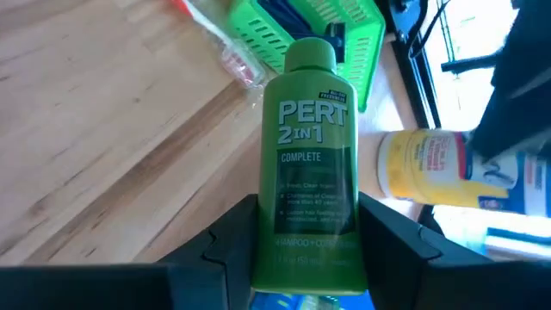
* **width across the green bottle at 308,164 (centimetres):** 3.3
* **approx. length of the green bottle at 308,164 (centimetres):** 8.8
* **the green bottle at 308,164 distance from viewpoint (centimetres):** 8.8
